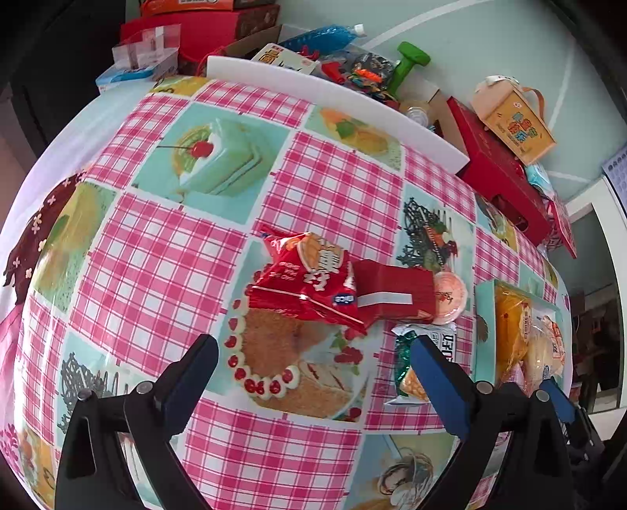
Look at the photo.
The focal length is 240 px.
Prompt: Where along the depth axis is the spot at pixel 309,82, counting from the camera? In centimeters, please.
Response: 24.1 cm.

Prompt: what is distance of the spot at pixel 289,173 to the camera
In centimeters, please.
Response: 20.5 cm.

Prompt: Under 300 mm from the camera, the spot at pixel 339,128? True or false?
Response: True.

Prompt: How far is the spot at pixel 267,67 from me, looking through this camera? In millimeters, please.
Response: 227 mm.

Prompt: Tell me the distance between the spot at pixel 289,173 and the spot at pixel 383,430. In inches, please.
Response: 9.3 in.

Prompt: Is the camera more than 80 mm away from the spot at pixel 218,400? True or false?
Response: True.

